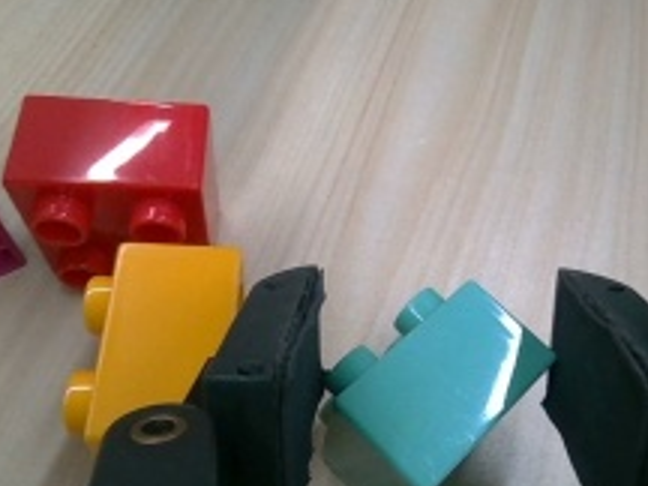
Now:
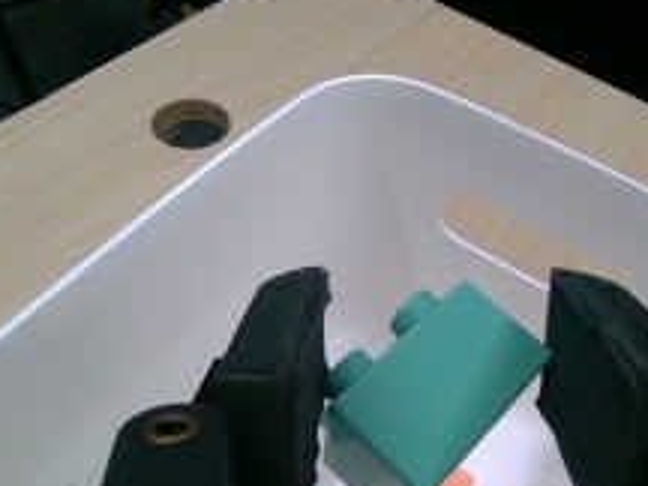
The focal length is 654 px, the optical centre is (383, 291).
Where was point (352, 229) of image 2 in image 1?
out of view
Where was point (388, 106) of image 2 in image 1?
out of view
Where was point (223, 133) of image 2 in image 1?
out of view
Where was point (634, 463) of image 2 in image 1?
on the gripper
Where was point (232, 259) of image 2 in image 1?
out of view
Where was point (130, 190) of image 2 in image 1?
out of view
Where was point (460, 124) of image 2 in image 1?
out of view
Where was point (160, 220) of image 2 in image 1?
out of view
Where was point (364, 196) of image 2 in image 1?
out of view
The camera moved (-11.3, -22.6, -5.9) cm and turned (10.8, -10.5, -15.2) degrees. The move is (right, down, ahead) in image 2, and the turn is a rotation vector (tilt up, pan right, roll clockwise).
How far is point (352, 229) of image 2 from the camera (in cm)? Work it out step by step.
Same point in image 1: out of view, so can't triangulate
Estimated depth ≈ 27.8 cm
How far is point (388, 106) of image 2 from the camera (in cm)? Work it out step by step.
Same point in image 1: out of view, so can't triangulate
Estimated depth ≈ 23.8 cm
